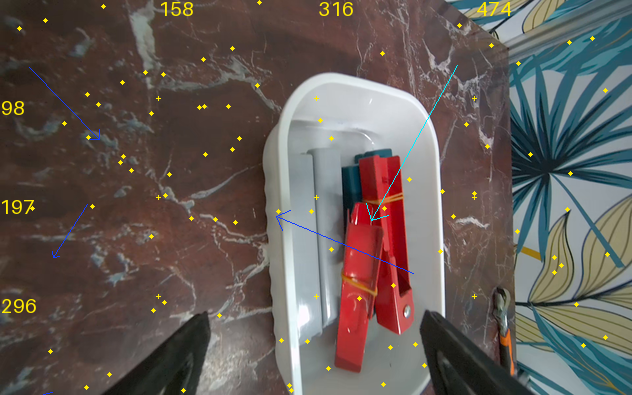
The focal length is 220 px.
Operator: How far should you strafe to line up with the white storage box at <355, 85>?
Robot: Right: 1 inch.
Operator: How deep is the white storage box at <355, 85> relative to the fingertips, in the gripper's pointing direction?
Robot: 4 inches.
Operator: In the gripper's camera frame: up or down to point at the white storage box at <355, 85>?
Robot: Up.
